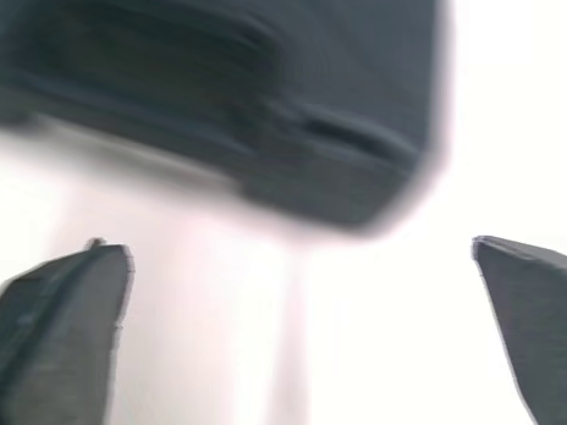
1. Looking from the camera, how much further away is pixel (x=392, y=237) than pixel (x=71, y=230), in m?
0.027
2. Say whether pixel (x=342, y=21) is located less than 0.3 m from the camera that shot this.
Yes.
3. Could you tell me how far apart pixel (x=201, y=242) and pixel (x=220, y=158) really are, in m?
0.033
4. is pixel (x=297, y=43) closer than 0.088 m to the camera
No.
